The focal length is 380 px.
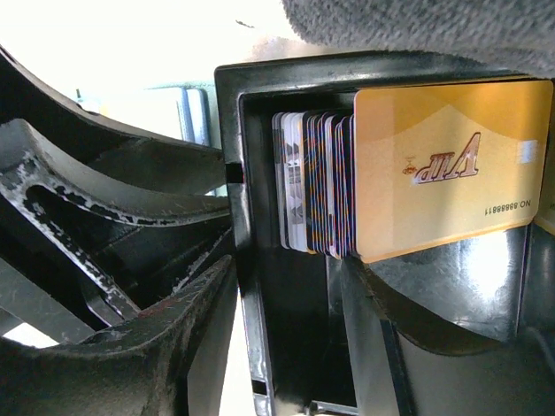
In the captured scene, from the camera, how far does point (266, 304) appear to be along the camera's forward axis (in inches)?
5.78

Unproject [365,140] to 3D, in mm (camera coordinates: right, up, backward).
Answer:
(27, 21, -118)

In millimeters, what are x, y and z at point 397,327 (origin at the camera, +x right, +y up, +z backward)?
(25, -25, -78)

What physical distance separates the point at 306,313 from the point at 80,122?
12.7 cm

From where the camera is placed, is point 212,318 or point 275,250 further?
point 275,250

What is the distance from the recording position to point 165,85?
0.226 meters

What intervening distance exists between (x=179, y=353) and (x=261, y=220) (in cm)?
7.0

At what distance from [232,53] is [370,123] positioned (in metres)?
0.116

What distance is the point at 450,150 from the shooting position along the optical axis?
0.417ft

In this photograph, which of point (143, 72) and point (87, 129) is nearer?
point (87, 129)

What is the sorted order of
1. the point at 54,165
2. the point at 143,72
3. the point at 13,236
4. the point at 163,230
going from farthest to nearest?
the point at 143,72 > the point at 163,230 > the point at 13,236 > the point at 54,165

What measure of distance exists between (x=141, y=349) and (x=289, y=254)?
0.103 m

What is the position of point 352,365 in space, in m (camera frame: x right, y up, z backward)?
(0.024, -0.051, -0.122)

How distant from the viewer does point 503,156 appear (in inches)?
5.28

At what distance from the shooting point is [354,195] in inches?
4.87

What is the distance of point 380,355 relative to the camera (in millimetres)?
84

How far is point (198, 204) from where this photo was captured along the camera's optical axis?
143mm

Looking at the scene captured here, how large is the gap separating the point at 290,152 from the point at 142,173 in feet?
0.248

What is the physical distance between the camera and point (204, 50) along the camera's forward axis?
210 millimetres

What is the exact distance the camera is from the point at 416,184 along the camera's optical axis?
0.417ft

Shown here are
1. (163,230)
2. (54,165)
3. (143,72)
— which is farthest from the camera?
(143,72)

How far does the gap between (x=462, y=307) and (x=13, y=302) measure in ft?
0.628

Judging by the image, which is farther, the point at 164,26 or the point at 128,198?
the point at 164,26
